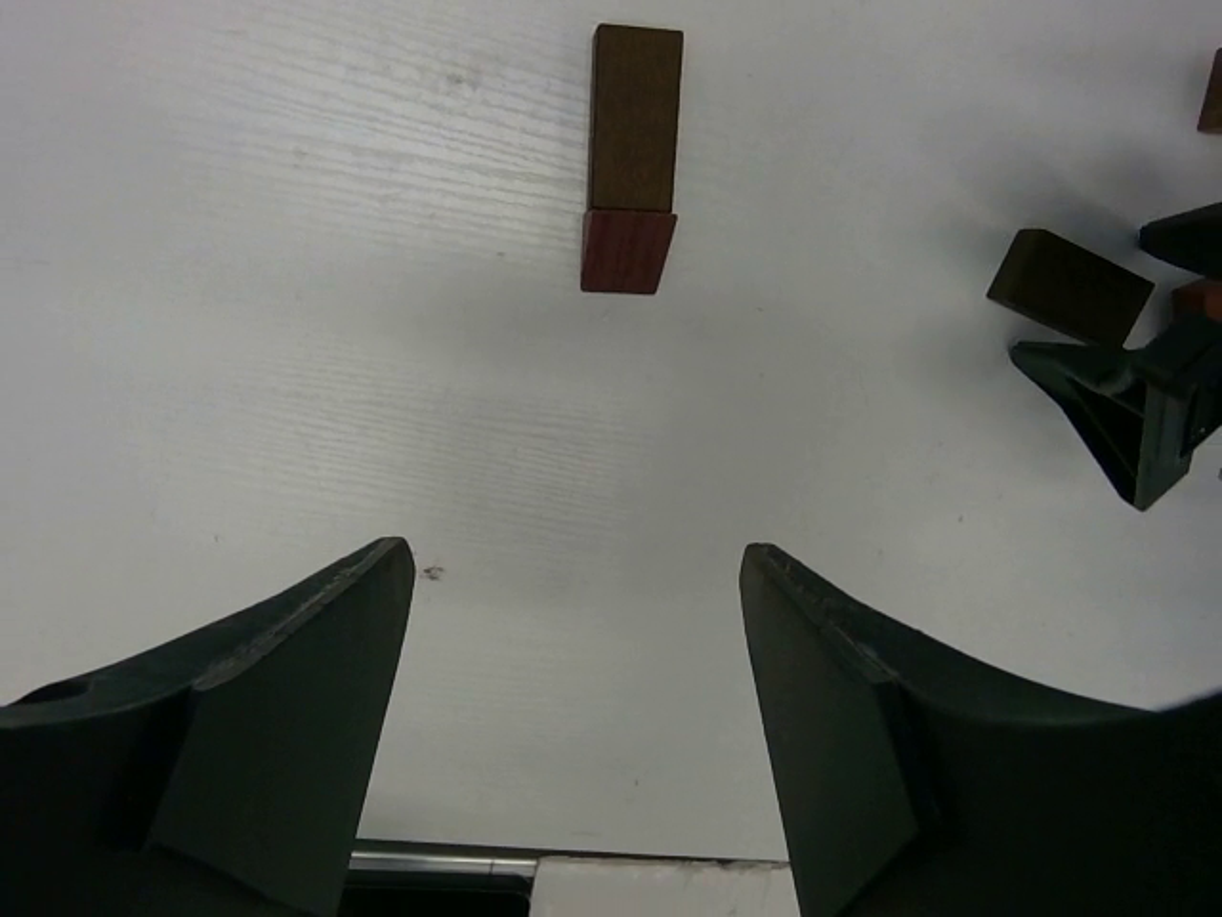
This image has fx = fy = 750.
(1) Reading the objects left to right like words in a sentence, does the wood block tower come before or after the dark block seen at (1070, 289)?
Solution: before
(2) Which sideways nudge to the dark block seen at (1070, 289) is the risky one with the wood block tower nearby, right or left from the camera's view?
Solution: left
